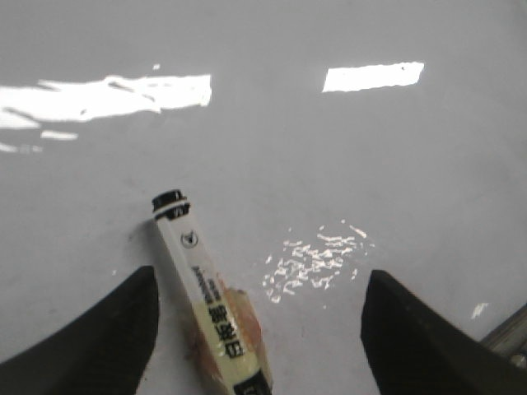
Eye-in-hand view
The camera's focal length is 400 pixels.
Prompt: Side of the marker @ (202, 288) with respect to the end effector: left or right?
Response: left

